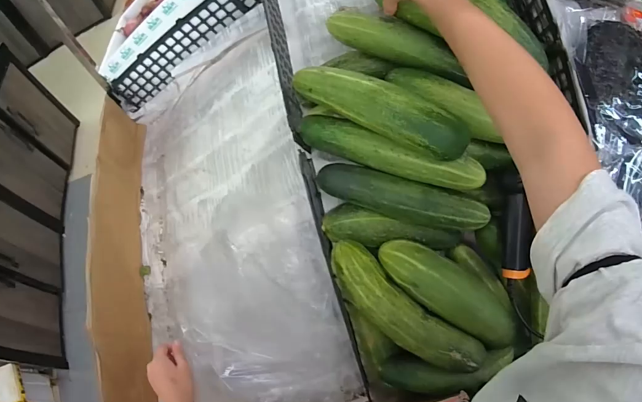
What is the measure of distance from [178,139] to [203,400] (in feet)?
1.75

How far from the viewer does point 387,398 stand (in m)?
0.52

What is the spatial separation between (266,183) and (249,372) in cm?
27.9

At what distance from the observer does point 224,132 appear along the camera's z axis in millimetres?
682

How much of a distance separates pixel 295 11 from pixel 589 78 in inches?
18.50

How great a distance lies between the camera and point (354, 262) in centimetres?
44.4

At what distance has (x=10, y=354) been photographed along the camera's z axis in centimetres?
112.6

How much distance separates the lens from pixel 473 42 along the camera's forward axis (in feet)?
0.94

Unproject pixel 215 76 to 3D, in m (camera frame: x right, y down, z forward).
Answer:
(-0.224, -0.260, 0.748)

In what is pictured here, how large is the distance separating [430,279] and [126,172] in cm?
65.6

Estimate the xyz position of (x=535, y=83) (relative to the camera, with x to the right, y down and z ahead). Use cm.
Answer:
(16.8, -8.8, 25.1)

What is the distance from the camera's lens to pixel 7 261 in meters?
1.29

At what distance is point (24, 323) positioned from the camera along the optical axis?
1.14 meters

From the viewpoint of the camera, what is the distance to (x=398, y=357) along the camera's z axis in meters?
0.46

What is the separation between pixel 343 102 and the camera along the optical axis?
413 mm

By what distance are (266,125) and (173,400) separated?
17.27 inches

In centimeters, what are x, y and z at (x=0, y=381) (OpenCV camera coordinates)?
(-135.3, 82.1, 104.4)

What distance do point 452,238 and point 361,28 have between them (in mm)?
299
